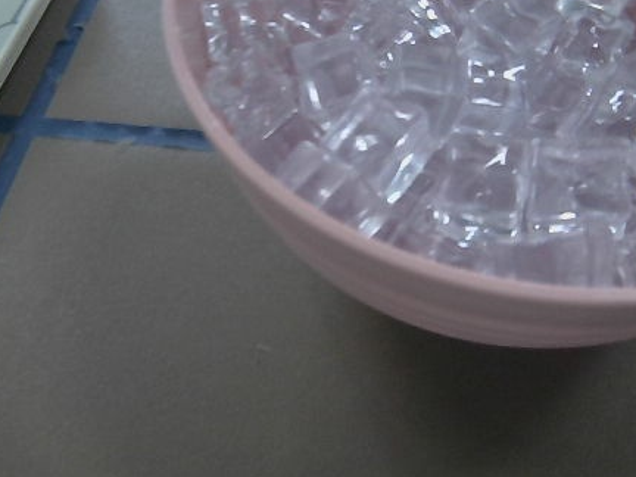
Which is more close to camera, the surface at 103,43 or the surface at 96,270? the surface at 96,270
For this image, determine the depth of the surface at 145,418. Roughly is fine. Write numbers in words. twenty-two centimetres
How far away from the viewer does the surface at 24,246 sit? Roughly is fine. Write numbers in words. twenty-six centimetres
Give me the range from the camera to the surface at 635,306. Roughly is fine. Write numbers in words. thirteen centimetres
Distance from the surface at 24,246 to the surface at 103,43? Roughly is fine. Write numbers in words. eleven centimetres
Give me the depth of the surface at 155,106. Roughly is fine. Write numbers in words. twenty-nine centimetres
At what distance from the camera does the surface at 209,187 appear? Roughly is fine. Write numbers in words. twenty-seven centimetres
